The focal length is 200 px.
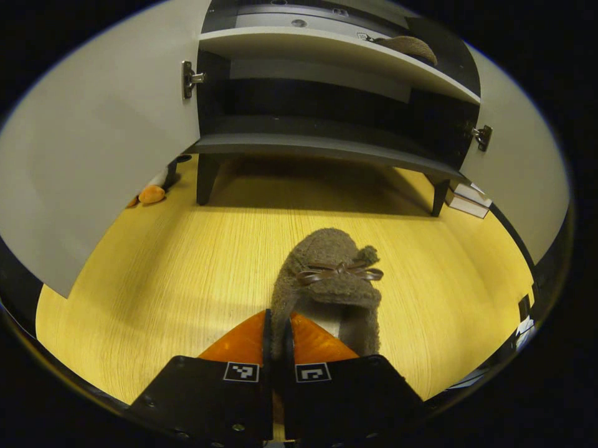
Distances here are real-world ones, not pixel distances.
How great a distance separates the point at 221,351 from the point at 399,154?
0.338 m

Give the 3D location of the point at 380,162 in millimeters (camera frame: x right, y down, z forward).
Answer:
(115, -97, 248)

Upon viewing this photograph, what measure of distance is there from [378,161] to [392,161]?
0.077ft

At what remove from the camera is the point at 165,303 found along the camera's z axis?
0.177 metres

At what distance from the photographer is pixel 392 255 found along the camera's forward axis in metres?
0.271

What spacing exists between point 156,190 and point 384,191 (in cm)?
47.0

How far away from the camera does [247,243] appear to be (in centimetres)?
26.1

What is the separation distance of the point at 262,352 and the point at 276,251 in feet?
0.583

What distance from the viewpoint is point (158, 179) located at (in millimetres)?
320

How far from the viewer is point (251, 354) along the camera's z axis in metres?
0.078

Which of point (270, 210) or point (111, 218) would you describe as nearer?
point (111, 218)

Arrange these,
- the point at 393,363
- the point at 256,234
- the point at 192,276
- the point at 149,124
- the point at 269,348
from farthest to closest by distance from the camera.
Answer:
1. the point at 256,234
2. the point at 192,276
3. the point at 393,363
4. the point at 149,124
5. the point at 269,348

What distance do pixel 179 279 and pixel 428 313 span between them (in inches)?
12.98

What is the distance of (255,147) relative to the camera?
232 millimetres

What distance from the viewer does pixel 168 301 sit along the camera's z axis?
0.180m

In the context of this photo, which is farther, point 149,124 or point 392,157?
point 392,157

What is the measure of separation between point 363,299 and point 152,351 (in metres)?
0.224

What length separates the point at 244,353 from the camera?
79mm

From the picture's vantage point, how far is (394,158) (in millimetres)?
244

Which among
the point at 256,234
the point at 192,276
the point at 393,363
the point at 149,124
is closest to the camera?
the point at 149,124

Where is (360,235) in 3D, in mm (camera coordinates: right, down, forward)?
(95, 20, 294)

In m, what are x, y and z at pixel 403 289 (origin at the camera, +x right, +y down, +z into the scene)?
(0.142, 0.098, 0.229)

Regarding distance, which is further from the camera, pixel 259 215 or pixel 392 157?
pixel 259 215
